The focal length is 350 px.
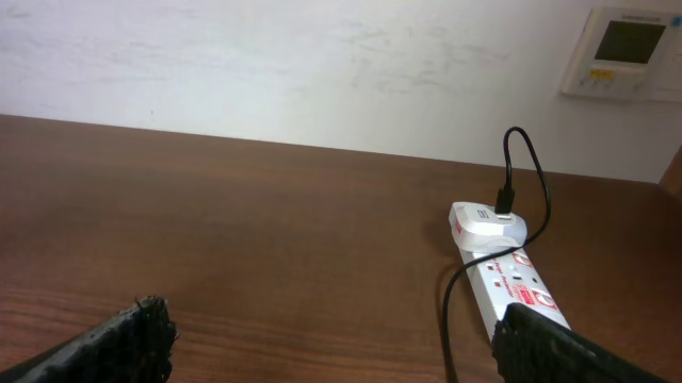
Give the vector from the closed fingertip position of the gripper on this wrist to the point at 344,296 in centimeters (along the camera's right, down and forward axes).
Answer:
(0.7, 6.4, 22.9)

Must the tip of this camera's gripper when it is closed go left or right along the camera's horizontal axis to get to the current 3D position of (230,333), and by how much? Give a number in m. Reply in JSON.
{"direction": "left", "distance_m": 0.086}

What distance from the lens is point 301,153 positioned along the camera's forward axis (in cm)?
58.9

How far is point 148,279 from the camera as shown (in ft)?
1.051

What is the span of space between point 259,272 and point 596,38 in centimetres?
56.5

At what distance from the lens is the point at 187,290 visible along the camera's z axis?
12.31 inches

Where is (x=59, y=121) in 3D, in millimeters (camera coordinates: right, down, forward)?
(-511, -126, 627)

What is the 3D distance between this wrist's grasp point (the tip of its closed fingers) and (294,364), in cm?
19.5

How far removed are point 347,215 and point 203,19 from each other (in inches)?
14.94

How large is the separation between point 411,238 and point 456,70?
0.973 feet

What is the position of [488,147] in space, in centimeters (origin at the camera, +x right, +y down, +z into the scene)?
(26.3, -7.5, 60.2)

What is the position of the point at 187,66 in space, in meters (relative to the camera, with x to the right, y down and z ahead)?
(-0.249, -0.204, 0.567)

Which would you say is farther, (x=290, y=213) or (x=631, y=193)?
(x=631, y=193)

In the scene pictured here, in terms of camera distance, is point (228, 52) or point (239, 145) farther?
point (239, 145)

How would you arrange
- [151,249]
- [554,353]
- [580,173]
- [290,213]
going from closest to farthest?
[554,353]
[151,249]
[290,213]
[580,173]

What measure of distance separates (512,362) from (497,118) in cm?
55.9

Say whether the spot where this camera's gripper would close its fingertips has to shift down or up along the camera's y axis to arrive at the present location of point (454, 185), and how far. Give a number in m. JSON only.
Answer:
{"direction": "up", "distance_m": 0.042}

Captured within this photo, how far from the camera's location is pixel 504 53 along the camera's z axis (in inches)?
20.65

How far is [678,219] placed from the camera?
50.7cm

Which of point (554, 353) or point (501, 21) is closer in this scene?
point (554, 353)

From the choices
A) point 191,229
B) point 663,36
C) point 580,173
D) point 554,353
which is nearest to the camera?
point 554,353

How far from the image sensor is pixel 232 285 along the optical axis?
1.057 feet

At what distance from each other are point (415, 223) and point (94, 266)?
0.349 meters

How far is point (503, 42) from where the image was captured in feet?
1.697

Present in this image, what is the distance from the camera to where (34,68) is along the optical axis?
0.584 meters

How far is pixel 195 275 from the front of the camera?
330mm

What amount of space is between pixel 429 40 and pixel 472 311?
1.300 feet
